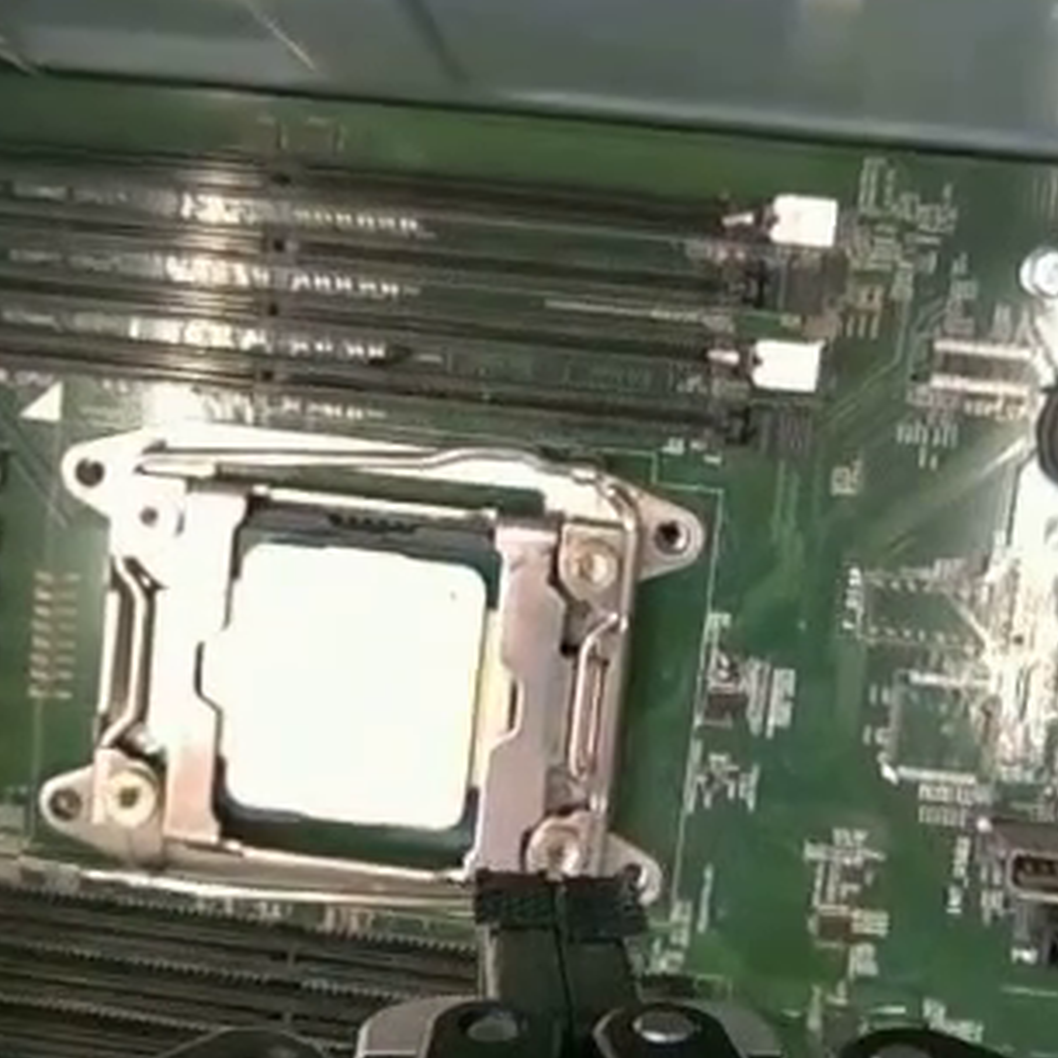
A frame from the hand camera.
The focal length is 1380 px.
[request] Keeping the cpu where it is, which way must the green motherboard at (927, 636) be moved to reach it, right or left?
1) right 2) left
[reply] 2
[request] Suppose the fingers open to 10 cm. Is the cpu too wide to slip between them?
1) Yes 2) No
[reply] 2
